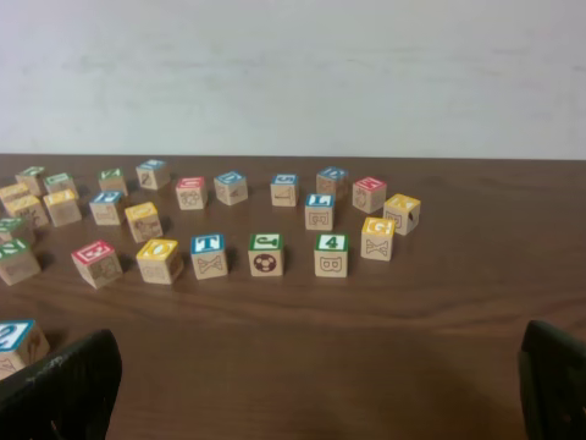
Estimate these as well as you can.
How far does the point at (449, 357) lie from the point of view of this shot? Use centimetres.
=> 28.6 centimetres.
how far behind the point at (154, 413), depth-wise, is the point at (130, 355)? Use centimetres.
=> 4.3 centimetres.
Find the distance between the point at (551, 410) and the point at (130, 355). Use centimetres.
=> 29.6 centimetres.
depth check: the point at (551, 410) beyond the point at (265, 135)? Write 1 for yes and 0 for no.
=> 0
